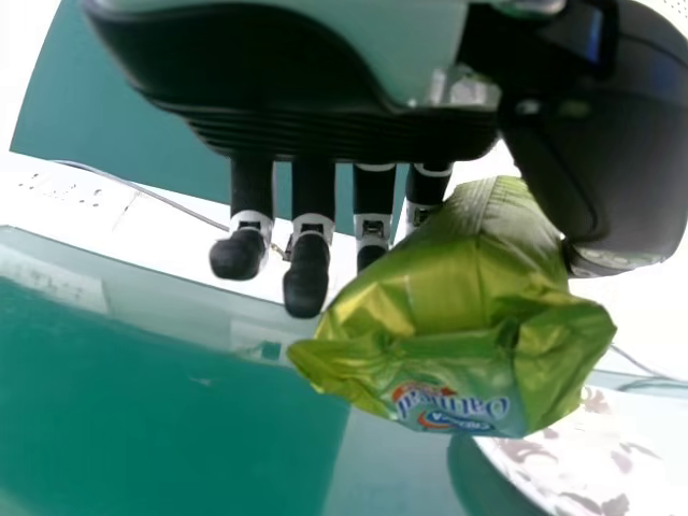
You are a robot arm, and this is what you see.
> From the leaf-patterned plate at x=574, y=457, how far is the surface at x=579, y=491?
0.039 metres
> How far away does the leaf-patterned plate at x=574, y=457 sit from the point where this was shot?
0.192 metres
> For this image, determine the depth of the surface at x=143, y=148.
0.461 metres
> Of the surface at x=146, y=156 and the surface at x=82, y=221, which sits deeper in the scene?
the surface at x=146, y=156
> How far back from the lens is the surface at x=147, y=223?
0.416 metres
